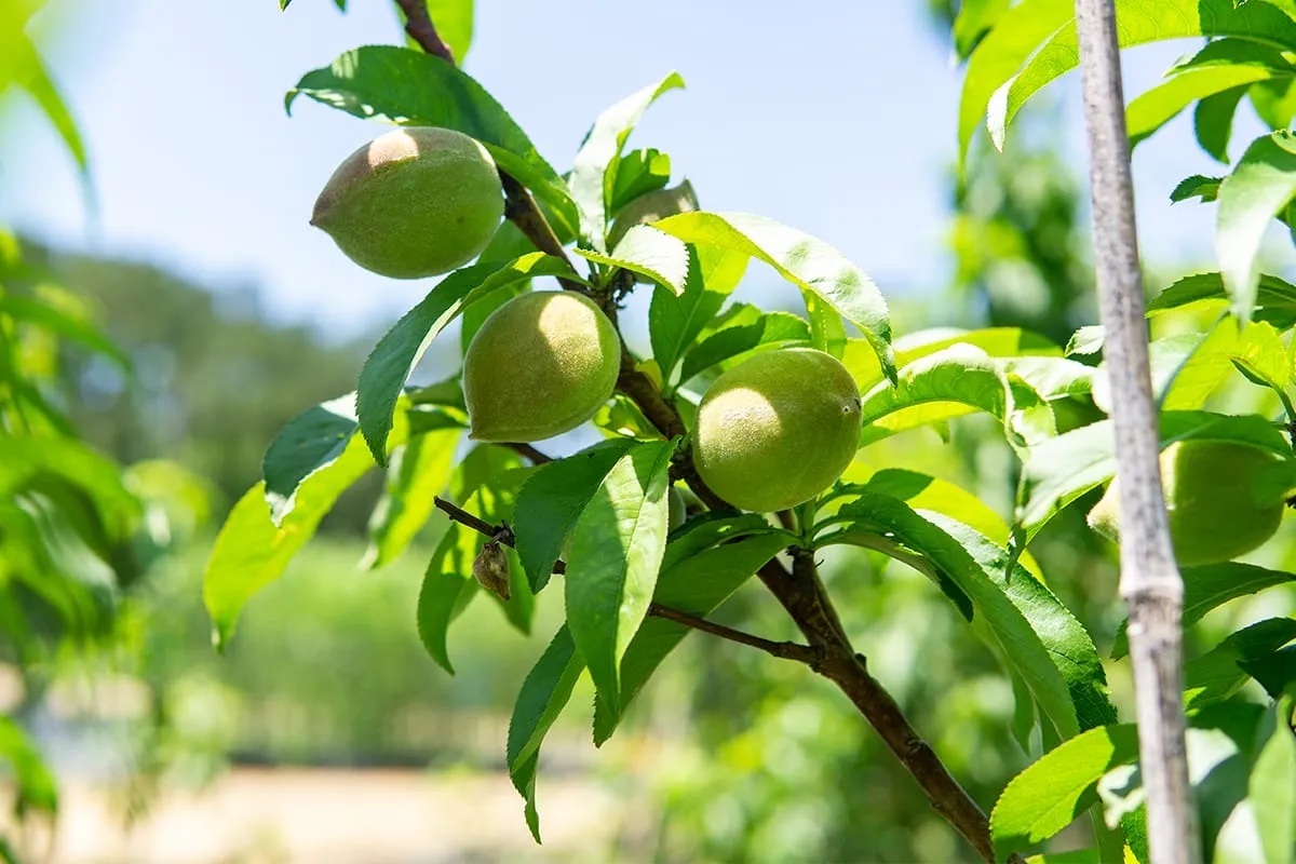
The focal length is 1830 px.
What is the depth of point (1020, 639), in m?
0.408
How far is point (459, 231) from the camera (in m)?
0.444
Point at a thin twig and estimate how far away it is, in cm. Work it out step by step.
Location: (655, 609)
Endpoints: (433, 500), (810, 663)
Size in pixels = √((810 - 433)² + (663 - 500)²) = 411 px
True size ≈ 9.7 cm
Depth = focal length × true size / size in pixels = 1830 × 9.7 / 411 = 43.2 cm
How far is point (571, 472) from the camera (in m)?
0.424
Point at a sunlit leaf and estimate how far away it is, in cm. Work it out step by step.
Location: (605, 156)
Endpoints: (581, 234), (672, 72)
Size in pixels = √((672 - 581)² + (234 - 72)²) = 186 px
True size ≈ 4.9 cm
Depth = focal length × true size / size in pixels = 1830 × 4.9 / 186 = 48.2 cm
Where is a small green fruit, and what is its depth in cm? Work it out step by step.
Location: (1207, 501)
Endpoints: (1089, 514), (1283, 491)
Size in pixels = √((1283 - 1089)² + (514 - 491)²) = 195 px
True size ≈ 4.3 cm
Depth = focal length × true size / size in pixels = 1830 × 4.3 / 195 = 40.4 cm
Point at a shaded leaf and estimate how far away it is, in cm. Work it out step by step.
Location: (617, 561)
Endpoints: (596, 688), (643, 442)
Size in pixels = √((643 - 596)² + (688 - 442)²) = 250 px
True size ≈ 5.2 cm
Depth = focal length × true size / size in pixels = 1830 × 5.2 / 250 = 38.1 cm
